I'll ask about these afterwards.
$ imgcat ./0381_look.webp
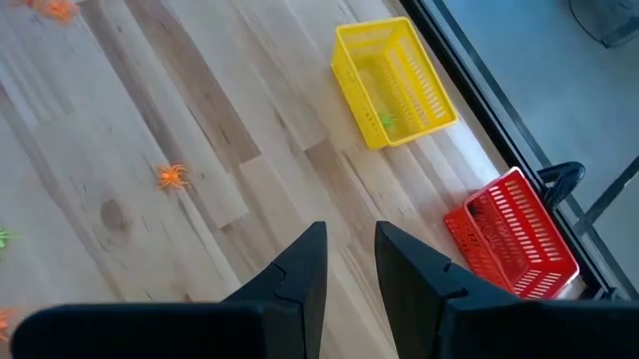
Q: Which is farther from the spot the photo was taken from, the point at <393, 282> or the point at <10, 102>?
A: point at <10, 102>
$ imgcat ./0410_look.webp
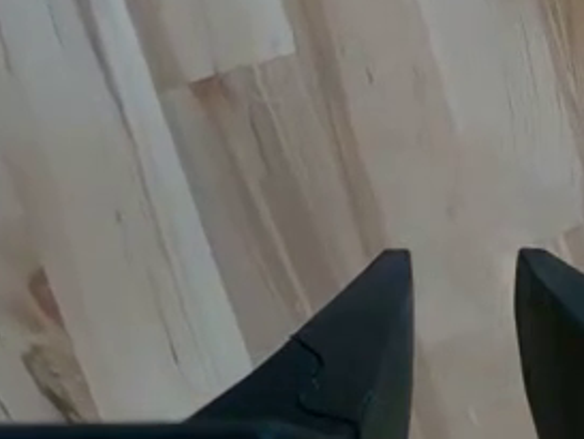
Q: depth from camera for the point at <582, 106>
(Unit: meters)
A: 0.237
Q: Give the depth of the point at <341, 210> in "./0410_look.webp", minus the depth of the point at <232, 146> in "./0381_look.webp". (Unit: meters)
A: -0.127
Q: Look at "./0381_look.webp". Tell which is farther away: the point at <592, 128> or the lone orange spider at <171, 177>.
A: point at <592, 128>
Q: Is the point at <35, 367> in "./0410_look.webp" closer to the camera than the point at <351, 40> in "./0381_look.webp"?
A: Yes.
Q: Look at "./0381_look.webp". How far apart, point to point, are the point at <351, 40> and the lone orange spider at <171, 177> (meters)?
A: 0.258
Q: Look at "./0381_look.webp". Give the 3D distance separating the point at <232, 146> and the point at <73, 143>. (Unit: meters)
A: 0.145
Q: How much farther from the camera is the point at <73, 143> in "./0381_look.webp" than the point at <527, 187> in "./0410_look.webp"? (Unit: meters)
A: 0.064
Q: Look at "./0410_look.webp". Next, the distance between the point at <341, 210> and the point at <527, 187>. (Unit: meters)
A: 0.068
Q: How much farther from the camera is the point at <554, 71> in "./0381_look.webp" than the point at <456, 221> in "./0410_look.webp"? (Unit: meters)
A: 1.863
